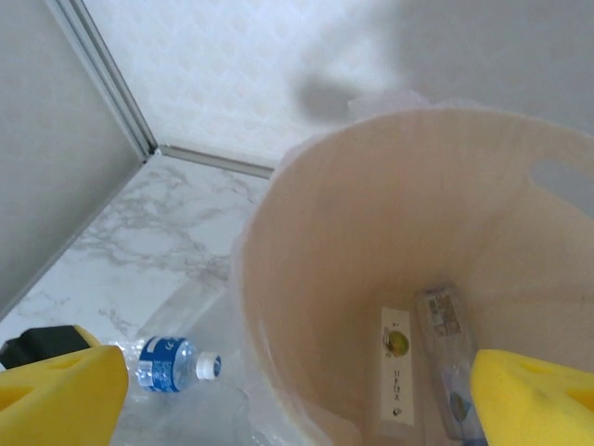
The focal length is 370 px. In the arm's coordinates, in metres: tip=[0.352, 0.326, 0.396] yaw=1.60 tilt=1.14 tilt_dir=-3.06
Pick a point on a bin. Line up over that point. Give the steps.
Bin: pixel (409, 200)
Spot straight below the gripper: (323, 436)
Gap right in the image ~ 0.083 m
Gap up in the image ~ 0.207 m
Image right, in the arm's axes = (cos(yaw), sin(yaw)) = (cos(1.60), sin(1.60)) = (-0.029, 1.000)
Image up, in the arm's axes = (-sin(yaw), cos(yaw)) = (-1.000, -0.029)
Move = gap right * image right + gap up * image up = 0.083 * (-0.029, 1.000) + 0.207 * (-1.000, -0.029) = (-0.209, 0.077) m
Goal = tip + move = (0.352, 0.326) + (-0.209, 0.077) = (0.143, 0.403) m
Length of the move = sqrt((-0.209)**2 + 0.077**2) = 0.223 m
Lined up before moving (within 0.02 m)? 0.223 >= 0.02, so no
